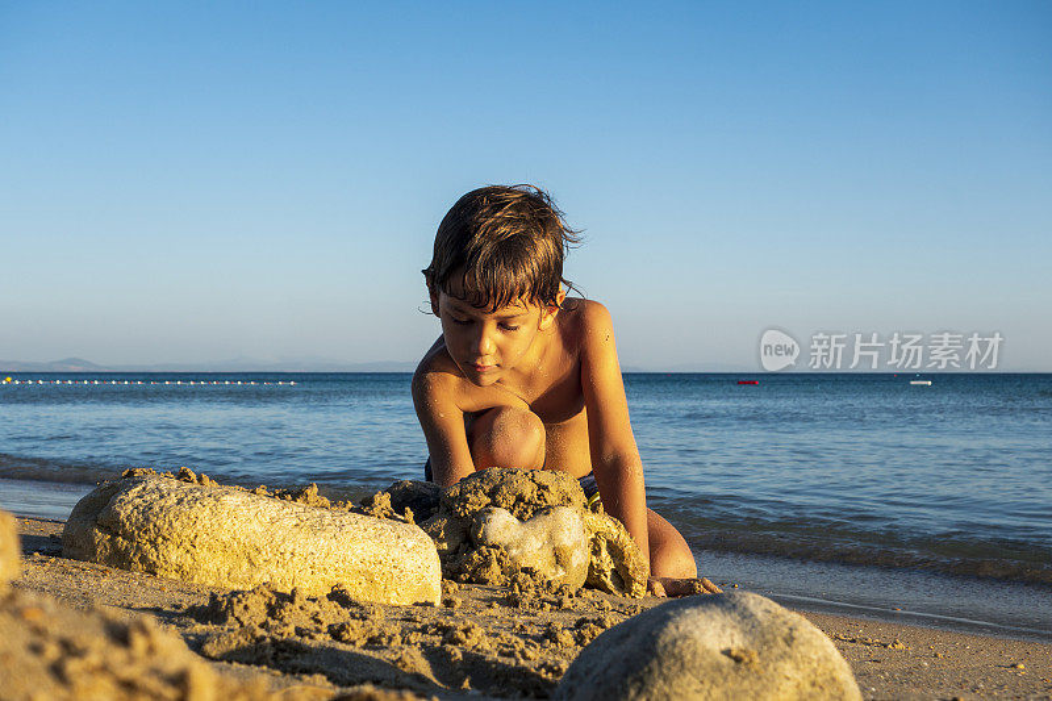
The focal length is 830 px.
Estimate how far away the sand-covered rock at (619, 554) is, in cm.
335.2
